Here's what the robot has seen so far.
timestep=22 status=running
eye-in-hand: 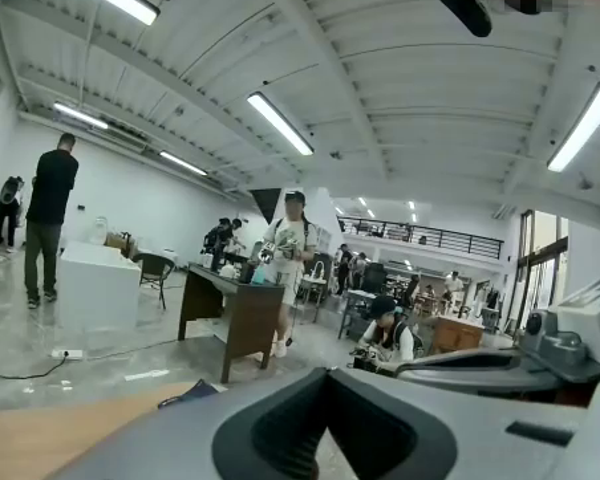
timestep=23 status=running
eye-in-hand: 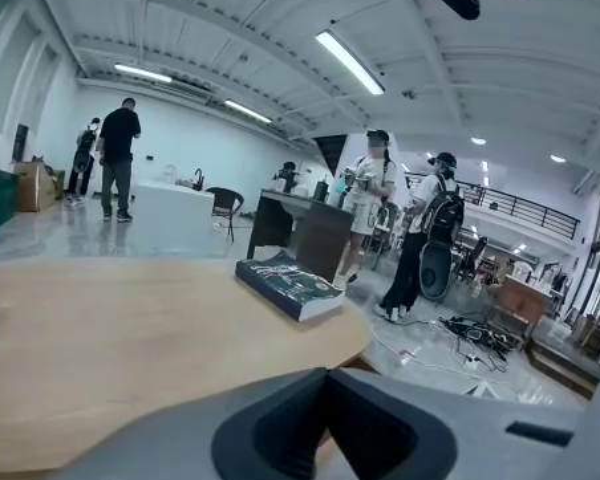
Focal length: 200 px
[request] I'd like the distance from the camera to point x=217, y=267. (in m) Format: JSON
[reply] {"estimate_m": 0.57}
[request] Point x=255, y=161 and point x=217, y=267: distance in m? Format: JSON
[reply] {"estimate_m": 5.11}
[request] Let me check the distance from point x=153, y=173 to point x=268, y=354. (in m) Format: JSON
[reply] {"estimate_m": 5.46}
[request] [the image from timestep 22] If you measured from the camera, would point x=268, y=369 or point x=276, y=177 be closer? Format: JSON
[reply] {"estimate": "point x=268, y=369"}
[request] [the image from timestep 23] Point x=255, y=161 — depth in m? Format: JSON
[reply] {"estimate_m": 5.12}
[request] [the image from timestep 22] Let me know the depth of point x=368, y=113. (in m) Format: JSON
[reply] {"estimate_m": 2.17}
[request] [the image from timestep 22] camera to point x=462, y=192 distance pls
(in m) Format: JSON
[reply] {"estimate_m": 2.55}
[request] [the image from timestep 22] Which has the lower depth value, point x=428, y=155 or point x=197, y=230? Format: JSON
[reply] {"estimate": "point x=428, y=155"}
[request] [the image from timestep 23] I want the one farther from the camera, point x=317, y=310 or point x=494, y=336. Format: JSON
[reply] {"estimate": "point x=494, y=336"}
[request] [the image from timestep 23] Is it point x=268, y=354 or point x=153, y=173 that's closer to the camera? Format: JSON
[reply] {"estimate": "point x=268, y=354"}
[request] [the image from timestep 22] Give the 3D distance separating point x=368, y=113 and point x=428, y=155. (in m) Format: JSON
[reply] {"estimate_m": 1.08}
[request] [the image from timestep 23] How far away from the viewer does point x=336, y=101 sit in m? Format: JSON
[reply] {"estimate_m": 3.29}
